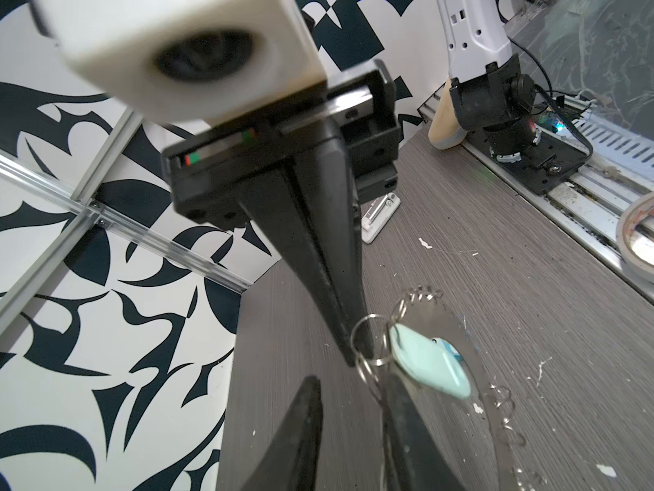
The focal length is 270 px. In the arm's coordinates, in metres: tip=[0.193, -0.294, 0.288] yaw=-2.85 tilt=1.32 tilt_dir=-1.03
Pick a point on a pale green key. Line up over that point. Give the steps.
Pale green key: at (423, 359)
Where the gripper would land: (560, 460)
Offset right in the picture ≈ 0.020 m (measured parallel to the ground, though from here the point appears left of the landing spot)
Offset up in the picture ≈ 0.011 m
Picture right, in the arm's axes = (cos(yaw), sin(yaw)) = (cos(-2.85), sin(-2.85)) = (-0.958, -0.287)
Picture up, in the arm's axes = (-sin(yaw), cos(yaw)) = (0.287, -0.958)
Move = offset right × picture right + offset up × picture up = 0.020 × (-0.958, -0.287) + 0.011 × (0.287, -0.958) = (-0.016, -0.016) m
Target = tip + move = (0.193, -0.294) + (-0.016, -0.016) = (0.177, -0.310) m
Distance to move = √((-0.016)² + (-0.016)²) = 0.023 m
Lined up before the move (within 0.02 m)? 0.023 ≥ 0.02, so no
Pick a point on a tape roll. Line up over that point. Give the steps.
Tape roll: at (652, 200)
Where the gripper would land: (560, 460)
Offset right in the picture ≈ 0.172 m
Offset up in the picture ≈ 0.178 m
Picture right, in the arm's axes = (cos(yaw), sin(yaw)) = (cos(-2.85), sin(-2.85)) = (-0.958, -0.287)
Picture up, in the arm's axes = (-sin(yaw), cos(yaw)) = (0.287, -0.958)
Move = offset right × picture right + offset up × picture up = 0.172 × (-0.958, -0.287) + 0.178 × (0.287, -0.958) = (-0.114, -0.220) m
Target = tip + move = (0.193, -0.294) + (-0.114, -0.220) = (0.079, -0.514) m
Distance to move = √((-0.114)² + (-0.220)²) = 0.248 m
Lined up before the move (within 0.02 m)? 0.248 ≥ 0.02, so no
